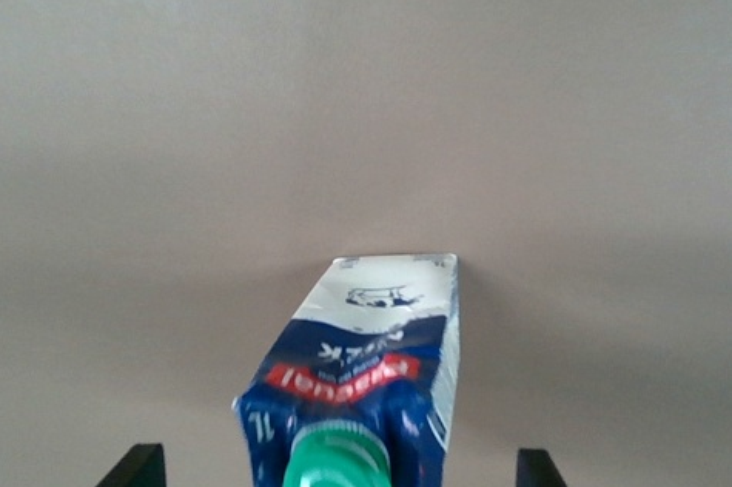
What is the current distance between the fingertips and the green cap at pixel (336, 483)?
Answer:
1.0cm
